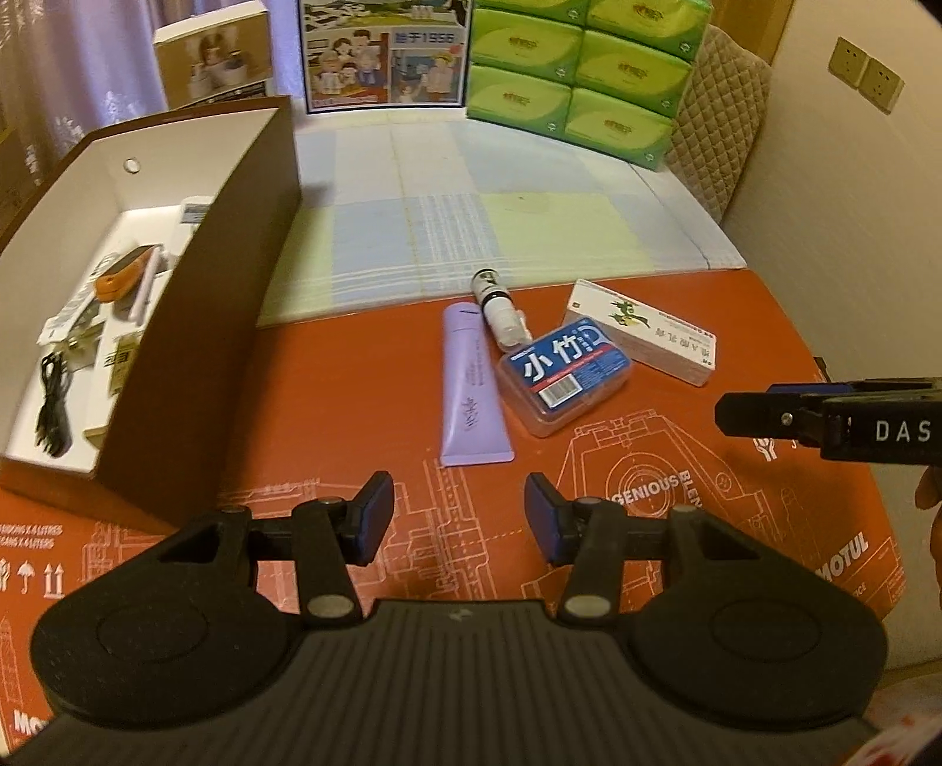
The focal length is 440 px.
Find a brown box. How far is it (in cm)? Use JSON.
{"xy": [155, 472], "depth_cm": 17.0}
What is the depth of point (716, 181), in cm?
76.6
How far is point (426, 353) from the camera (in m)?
0.315
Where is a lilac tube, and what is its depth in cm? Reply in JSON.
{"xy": [472, 418], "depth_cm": 27.5}
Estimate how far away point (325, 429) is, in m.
0.276
